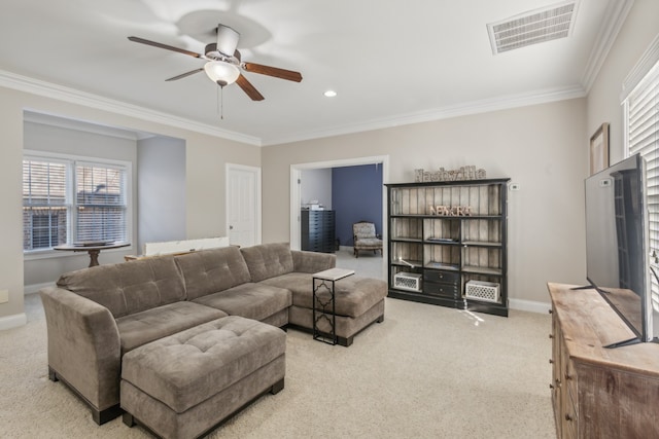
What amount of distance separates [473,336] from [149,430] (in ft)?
8.95

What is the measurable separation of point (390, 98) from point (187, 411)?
362cm

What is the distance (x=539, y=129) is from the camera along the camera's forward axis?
12.1 feet

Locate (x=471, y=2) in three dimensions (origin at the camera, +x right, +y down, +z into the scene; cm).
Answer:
(92, -141, 207)

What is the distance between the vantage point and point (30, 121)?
4.64 m

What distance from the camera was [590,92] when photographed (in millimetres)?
3256

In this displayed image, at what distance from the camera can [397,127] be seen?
463cm

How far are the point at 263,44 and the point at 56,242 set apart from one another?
15.8ft

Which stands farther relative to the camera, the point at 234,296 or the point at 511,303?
the point at 511,303

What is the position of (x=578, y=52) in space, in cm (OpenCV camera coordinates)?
(213, -143, 273)

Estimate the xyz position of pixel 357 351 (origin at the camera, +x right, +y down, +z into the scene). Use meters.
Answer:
(0.24, 1.14, 2.75)

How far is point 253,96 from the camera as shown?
2.96 meters

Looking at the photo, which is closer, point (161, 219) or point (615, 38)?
point (615, 38)

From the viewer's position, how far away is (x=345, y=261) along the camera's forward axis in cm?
756

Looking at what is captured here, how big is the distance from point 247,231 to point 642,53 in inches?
213

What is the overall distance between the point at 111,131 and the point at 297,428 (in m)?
5.81

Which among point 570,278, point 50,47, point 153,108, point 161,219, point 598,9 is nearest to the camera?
point 598,9

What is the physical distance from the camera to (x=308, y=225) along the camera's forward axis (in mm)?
7953

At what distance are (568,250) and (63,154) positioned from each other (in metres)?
7.14

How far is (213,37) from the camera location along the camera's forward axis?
2.51 m

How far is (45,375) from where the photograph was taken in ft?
7.70

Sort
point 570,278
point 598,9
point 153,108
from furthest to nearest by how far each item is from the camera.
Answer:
point 153,108, point 570,278, point 598,9

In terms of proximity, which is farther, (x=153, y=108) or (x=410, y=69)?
(x=153, y=108)
